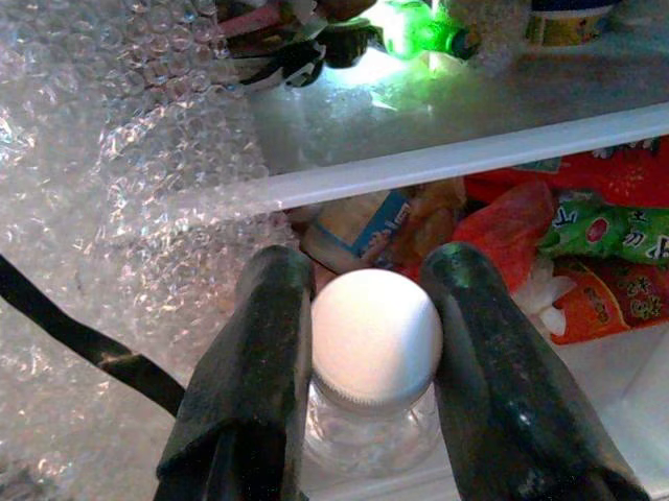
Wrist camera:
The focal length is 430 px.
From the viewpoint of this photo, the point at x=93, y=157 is 15 cm away.
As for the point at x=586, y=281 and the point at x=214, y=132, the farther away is the point at x=586, y=281.
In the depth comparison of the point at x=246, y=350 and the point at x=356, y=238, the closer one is the point at x=246, y=350.
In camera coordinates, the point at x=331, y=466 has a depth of 11 cm.
